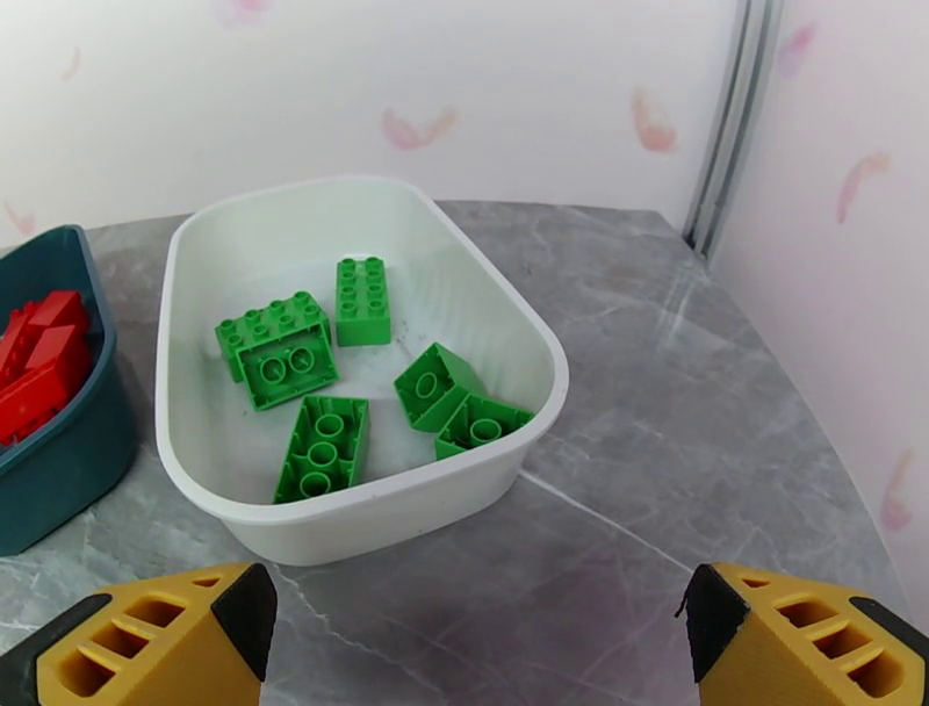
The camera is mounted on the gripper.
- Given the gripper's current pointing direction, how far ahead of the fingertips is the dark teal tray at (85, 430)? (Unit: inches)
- 2.6 inches
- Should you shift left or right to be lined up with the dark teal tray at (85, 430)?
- Left
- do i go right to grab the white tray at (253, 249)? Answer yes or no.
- No
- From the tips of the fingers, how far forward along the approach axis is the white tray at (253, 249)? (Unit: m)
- 0.248 metres
